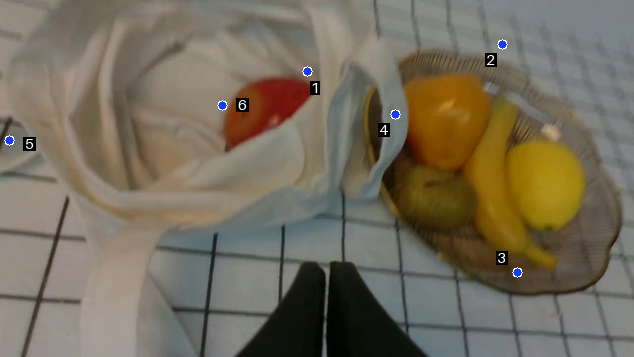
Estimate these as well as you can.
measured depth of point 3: 36.9 cm
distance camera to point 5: 28.4 cm
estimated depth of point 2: 54.5 cm
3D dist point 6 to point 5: 13.9 cm
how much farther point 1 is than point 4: 7.7 cm
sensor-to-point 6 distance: 34.1 cm
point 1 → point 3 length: 23.5 cm
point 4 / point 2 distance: 36.1 cm
